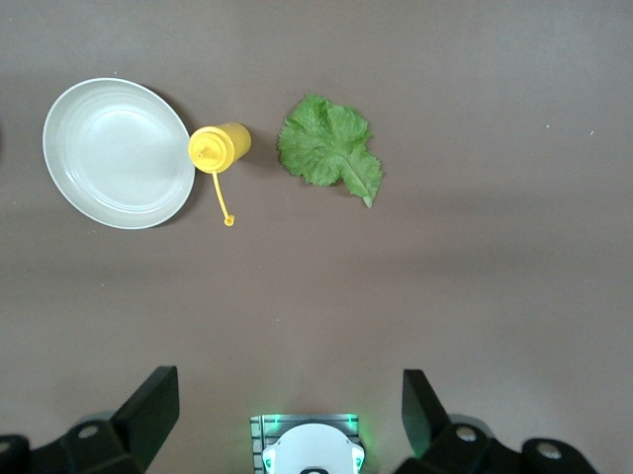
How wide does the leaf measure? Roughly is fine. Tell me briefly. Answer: 0.14 m wide.
